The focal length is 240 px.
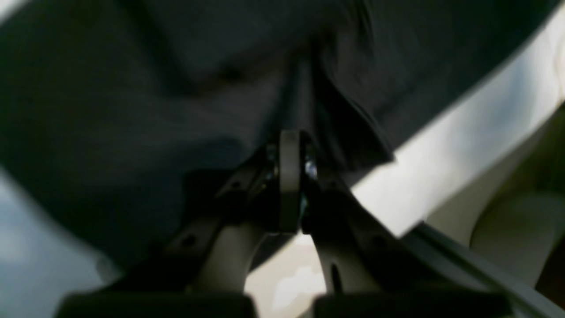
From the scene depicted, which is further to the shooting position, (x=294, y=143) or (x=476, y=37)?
(x=476, y=37)

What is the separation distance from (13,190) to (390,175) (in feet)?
0.786

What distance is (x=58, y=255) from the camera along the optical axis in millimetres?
140

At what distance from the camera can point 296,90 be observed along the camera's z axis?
0.513 feet

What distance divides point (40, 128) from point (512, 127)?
339mm

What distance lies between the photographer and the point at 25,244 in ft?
0.436

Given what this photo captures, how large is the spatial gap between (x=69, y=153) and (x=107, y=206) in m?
0.035

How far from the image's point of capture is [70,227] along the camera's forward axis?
140 mm

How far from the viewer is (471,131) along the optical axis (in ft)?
0.650

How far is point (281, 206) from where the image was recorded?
3.86 inches

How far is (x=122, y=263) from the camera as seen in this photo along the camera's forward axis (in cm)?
15.2

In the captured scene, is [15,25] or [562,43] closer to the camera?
[15,25]

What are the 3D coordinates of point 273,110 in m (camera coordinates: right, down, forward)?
(-0.009, -0.034, 0.158)

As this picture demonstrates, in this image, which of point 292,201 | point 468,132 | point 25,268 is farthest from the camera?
point 468,132

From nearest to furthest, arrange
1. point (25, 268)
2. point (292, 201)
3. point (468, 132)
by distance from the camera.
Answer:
point (292, 201), point (25, 268), point (468, 132)

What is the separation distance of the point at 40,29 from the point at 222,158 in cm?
10.7

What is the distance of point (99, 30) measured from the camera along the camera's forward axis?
0.120 m

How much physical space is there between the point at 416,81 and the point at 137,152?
194mm

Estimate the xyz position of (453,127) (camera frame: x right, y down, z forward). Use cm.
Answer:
(13.4, -2.7, 19.3)

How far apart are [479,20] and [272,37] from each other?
0.516ft

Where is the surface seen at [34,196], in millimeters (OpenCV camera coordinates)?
(-141, 20, 131)

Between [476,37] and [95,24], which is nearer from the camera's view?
[95,24]

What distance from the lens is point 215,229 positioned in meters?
0.068
